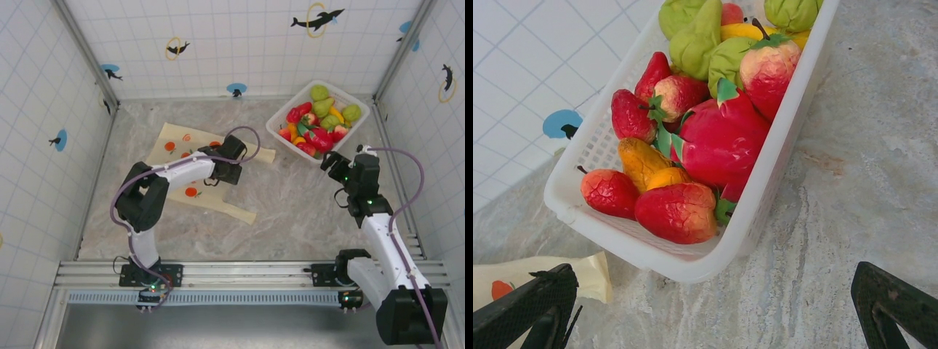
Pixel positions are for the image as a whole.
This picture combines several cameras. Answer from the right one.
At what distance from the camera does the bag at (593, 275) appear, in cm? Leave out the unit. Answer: 30.3
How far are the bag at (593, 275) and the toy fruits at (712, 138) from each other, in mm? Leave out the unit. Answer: 198
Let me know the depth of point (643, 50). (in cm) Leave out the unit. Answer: 38.5
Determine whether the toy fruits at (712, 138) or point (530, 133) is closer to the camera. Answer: toy fruits at (712, 138)
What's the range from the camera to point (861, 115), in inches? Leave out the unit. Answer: 11.2
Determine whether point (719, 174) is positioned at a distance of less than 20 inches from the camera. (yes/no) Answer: yes
